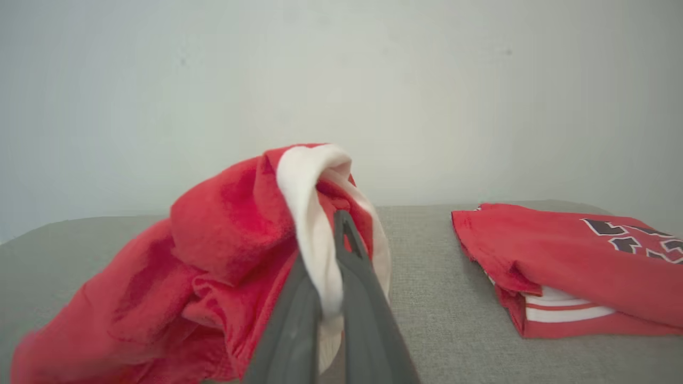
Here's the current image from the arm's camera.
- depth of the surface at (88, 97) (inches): 20.7
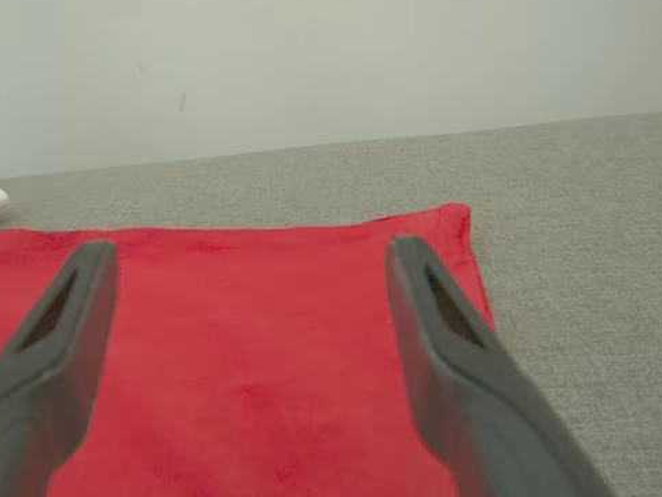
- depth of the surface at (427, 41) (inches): 23.9
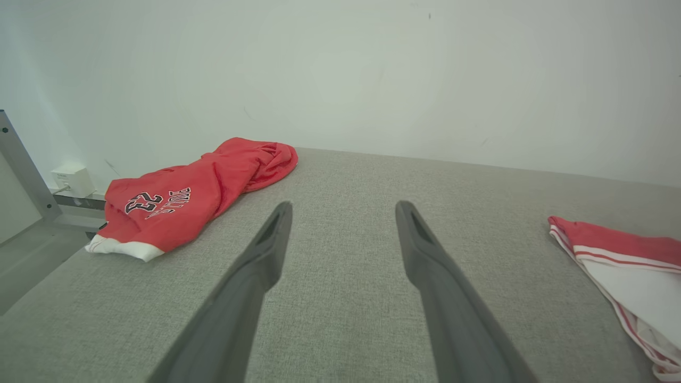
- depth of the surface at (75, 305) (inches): 8.0
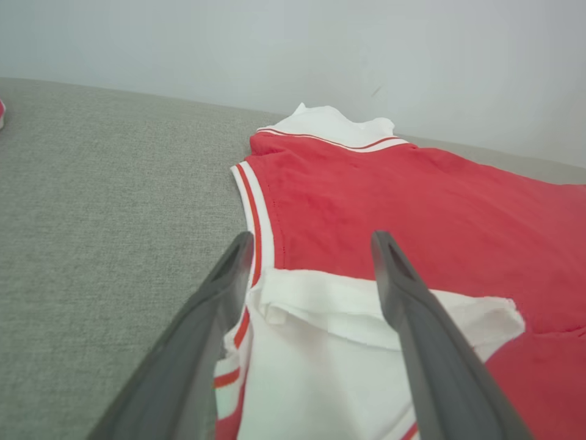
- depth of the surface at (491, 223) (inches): 9.6
